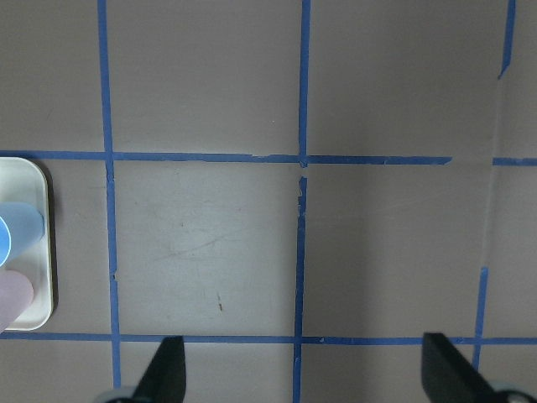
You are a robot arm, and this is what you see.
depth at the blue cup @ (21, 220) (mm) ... 446
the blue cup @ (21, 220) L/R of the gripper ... left
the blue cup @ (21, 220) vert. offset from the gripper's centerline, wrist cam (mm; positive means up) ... 5
